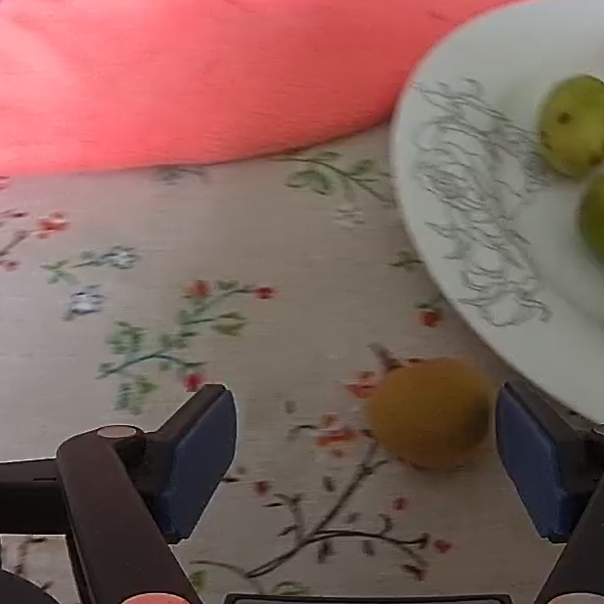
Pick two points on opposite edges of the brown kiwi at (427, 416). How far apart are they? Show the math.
Physical size ≈ 2.7 cm
Opposite edges: (422, 469), (434, 358)
Size in the image = √((434 − 422)² + (469 − 358)²) = 112 px
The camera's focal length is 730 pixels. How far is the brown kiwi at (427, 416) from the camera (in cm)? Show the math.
Distance from the camera = focal length × physical size / size in the image = 730 × 2.7 / 112 = 17.6 cm
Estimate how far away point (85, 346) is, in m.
0.194
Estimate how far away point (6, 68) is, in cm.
22.7
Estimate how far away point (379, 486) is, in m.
0.173
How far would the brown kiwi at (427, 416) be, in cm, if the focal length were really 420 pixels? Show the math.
Distance from the camera = focal length × physical size / size in the image = 420 × 2.7 / 112 = 10.1 cm
